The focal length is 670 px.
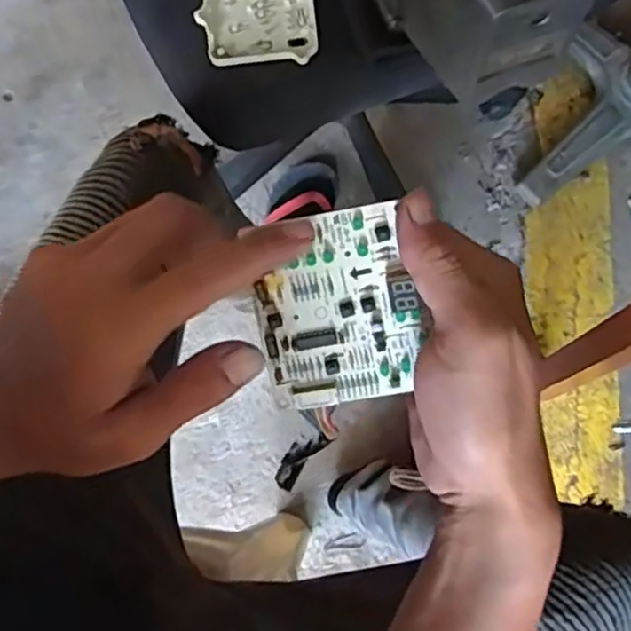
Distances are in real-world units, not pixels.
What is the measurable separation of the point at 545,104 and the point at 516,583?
107.6 centimetres

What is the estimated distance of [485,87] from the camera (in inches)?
23.15

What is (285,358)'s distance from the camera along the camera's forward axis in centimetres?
31.8

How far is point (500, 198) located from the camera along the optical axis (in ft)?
3.707

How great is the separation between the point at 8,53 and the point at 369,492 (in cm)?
100.8

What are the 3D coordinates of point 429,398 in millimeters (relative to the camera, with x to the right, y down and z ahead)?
(47, 34, 274)

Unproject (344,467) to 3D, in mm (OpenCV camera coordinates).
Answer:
(45, 231, 1029)

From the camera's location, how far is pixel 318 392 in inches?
12.52

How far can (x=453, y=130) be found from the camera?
3.884ft

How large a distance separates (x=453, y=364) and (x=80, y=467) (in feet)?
0.574

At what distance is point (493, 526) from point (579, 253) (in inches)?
36.02

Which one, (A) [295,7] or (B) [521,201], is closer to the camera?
(A) [295,7]

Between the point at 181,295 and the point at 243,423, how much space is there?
801 millimetres

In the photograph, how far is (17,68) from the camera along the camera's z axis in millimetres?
1222

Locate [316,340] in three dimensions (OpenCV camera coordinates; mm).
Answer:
(0, 12, 313)

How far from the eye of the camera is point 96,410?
294 mm

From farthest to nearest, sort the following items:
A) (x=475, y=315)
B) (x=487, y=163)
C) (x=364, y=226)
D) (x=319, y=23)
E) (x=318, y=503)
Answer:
(x=487, y=163) > (x=318, y=503) > (x=319, y=23) > (x=364, y=226) > (x=475, y=315)

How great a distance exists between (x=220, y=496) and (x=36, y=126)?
0.720 metres

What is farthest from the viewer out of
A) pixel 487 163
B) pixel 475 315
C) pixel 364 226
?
pixel 487 163

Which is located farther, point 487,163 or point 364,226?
point 487,163

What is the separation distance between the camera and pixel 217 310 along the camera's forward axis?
1.093 meters

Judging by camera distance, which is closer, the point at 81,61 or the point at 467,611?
the point at 467,611

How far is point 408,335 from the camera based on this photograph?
1.021 ft
